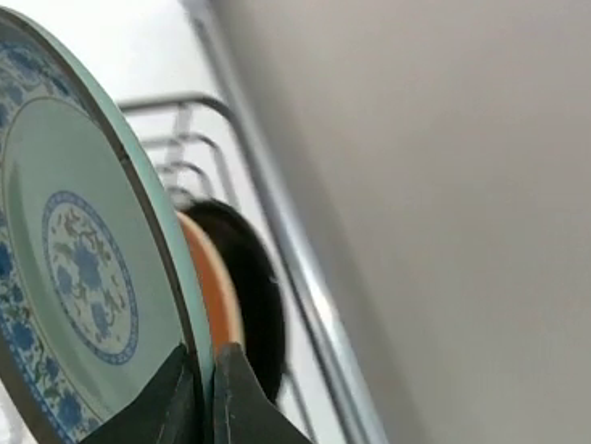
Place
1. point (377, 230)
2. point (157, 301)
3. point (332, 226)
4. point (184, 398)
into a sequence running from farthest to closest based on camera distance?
point (332, 226) → point (377, 230) → point (157, 301) → point (184, 398)

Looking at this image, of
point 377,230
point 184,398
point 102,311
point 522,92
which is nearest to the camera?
point 184,398

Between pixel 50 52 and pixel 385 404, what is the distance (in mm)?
426

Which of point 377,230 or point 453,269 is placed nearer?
point 453,269

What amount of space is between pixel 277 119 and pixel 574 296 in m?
0.312

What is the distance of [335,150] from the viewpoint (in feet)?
1.653

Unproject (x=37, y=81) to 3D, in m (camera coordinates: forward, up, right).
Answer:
(0.168, 0.038, -0.069)

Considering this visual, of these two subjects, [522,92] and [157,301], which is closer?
[157,301]

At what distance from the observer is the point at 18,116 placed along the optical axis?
180 millimetres

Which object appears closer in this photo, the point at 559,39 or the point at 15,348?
the point at 15,348

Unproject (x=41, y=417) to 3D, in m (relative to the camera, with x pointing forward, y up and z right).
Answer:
(0.214, -0.069, -0.090)

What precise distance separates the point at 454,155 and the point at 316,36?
165 millimetres

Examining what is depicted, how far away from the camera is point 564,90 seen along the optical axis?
0.311 m

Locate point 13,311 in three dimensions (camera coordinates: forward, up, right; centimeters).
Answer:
(21.4, -3.1, -10.0)

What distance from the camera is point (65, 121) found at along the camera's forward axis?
0.167 metres

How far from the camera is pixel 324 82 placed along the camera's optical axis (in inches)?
19.60

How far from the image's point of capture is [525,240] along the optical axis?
1.152ft

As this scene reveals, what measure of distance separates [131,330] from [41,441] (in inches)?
2.81

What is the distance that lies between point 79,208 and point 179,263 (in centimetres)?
6.8

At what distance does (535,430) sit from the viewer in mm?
372

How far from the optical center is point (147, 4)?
56.4 centimetres

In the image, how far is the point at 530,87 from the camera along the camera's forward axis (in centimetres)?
32.9

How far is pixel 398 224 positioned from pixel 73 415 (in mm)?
292
